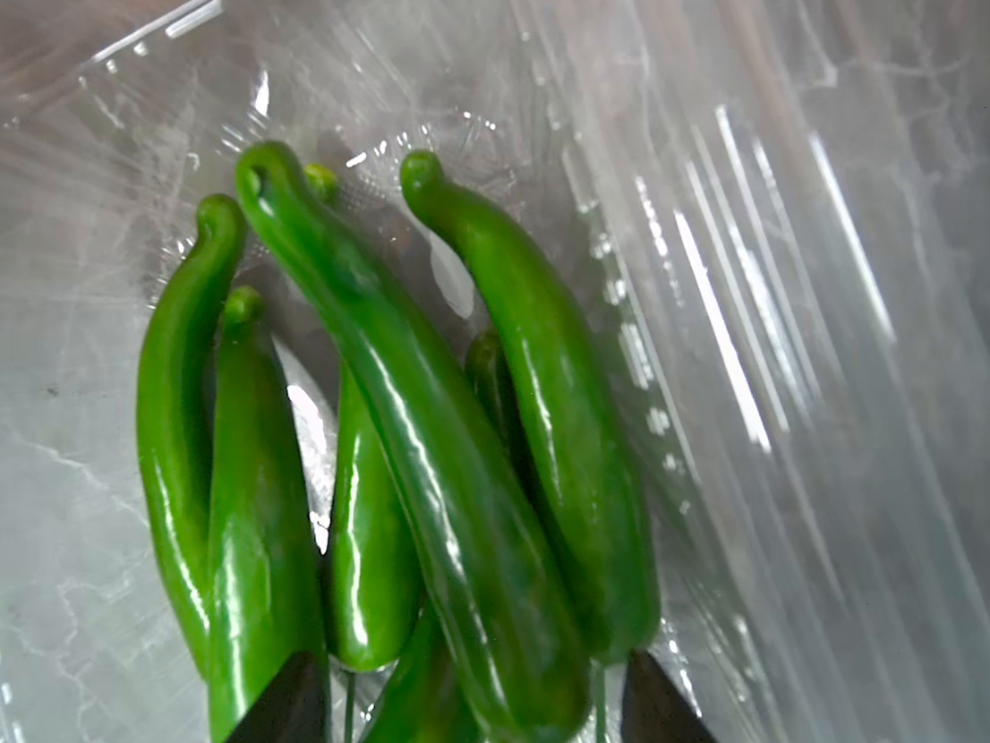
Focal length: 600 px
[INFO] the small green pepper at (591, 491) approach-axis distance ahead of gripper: 2.3 centimetres
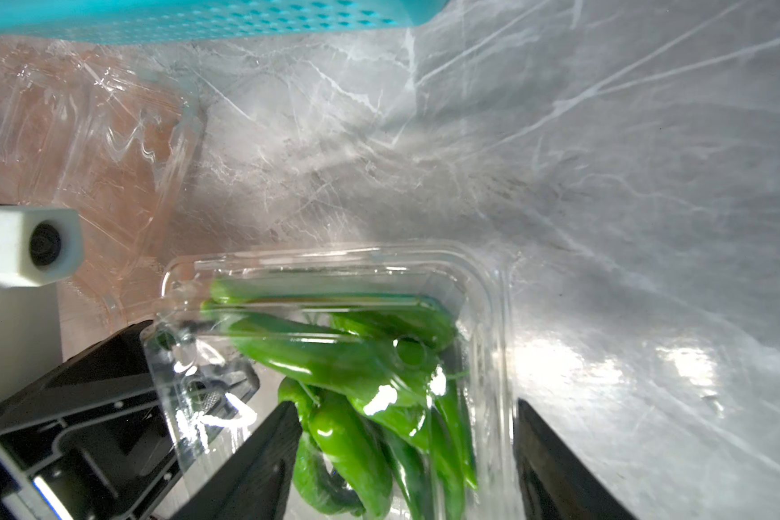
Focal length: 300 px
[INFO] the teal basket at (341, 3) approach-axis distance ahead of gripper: 6.0 centimetres
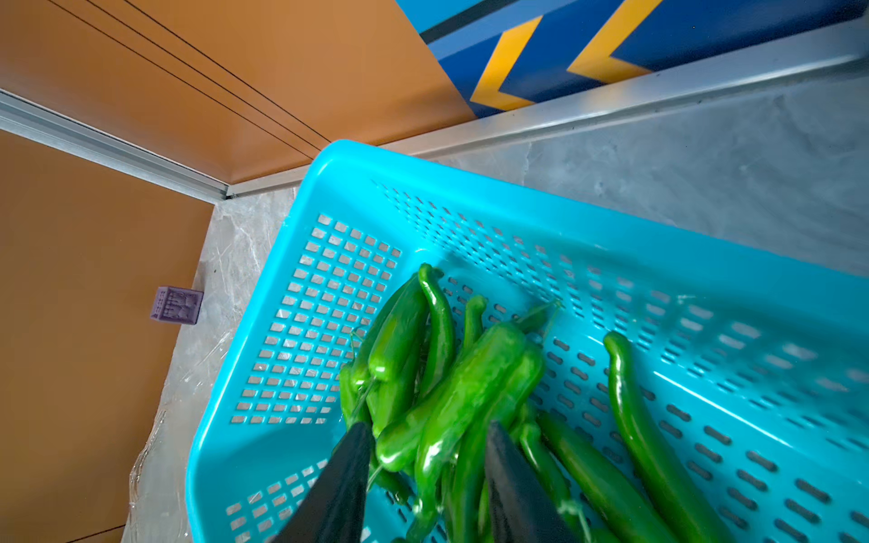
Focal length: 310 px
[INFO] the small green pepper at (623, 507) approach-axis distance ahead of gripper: 1.3 centimetres
